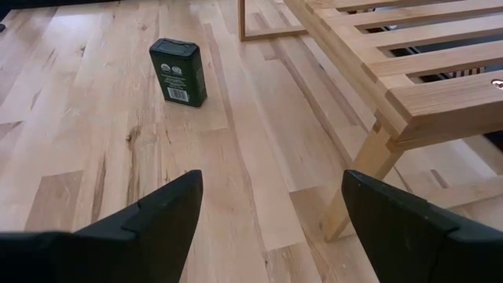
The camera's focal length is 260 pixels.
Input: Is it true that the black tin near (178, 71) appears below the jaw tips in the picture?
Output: No.
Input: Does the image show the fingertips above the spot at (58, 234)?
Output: Yes.
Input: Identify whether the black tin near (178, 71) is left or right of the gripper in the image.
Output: From what I can see, left.
